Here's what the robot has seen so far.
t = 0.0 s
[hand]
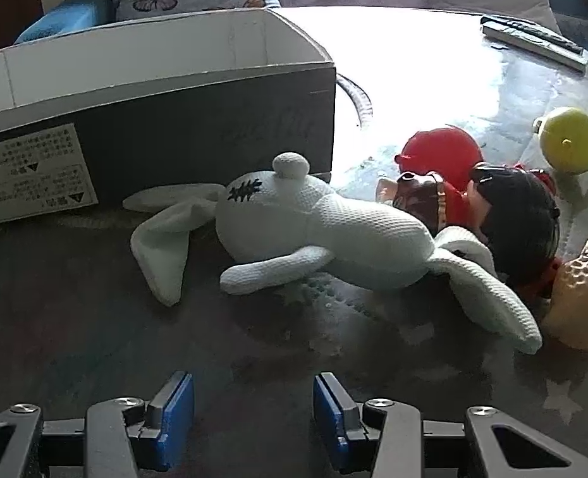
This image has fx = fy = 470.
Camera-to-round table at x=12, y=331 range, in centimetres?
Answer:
19.5 cm.
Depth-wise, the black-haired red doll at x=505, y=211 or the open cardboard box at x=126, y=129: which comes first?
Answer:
The black-haired red doll.
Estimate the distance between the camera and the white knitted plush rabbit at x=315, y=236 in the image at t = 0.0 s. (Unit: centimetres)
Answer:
18.7 cm.
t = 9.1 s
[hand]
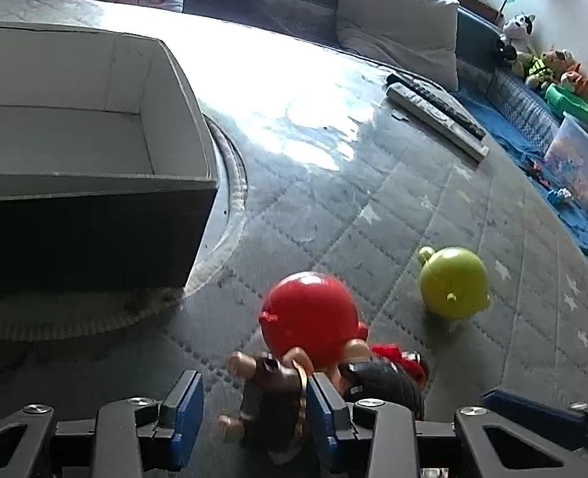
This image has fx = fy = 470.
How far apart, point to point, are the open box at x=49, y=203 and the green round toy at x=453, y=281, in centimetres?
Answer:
23.9 cm.
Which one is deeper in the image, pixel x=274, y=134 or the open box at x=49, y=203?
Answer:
Pixel x=274, y=134.
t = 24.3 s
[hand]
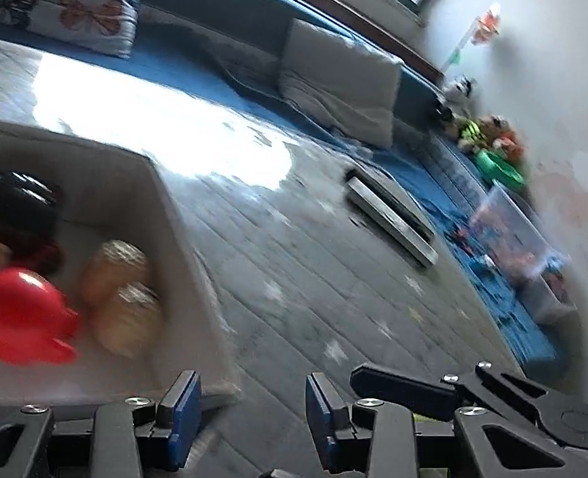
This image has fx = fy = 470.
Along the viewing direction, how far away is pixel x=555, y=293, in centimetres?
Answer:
176.2 cm.
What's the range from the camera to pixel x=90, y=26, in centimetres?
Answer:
127.6 cm.
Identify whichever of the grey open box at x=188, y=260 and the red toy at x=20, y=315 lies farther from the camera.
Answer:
The grey open box.
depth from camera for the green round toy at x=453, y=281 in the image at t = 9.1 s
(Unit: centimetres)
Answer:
29.3 cm.
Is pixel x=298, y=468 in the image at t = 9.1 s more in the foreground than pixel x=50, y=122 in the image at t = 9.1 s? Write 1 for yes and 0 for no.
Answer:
1
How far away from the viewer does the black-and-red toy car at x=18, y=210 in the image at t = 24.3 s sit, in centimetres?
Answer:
23.3 cm.
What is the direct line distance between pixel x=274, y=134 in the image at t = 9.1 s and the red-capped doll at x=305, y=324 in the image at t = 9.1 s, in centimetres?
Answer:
23.9 cm.
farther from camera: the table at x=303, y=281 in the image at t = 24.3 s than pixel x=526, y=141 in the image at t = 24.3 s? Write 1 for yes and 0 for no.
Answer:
0
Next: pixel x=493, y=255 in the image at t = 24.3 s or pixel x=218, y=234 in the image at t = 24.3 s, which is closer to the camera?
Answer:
Pixel x=218, y=234 in the image at t = 24.3 s.
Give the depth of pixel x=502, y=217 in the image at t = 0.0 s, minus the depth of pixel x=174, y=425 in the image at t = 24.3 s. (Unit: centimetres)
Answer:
9.3 cm.
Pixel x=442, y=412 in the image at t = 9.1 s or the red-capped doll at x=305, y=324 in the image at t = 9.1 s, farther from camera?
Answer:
Pixel x=442, y=412 in the image at t = 9.1 s.
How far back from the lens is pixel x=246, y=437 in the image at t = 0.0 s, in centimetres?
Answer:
16.3 cm.
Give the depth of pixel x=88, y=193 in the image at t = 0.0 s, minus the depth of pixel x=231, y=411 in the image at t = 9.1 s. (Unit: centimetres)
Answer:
4.2 cm.
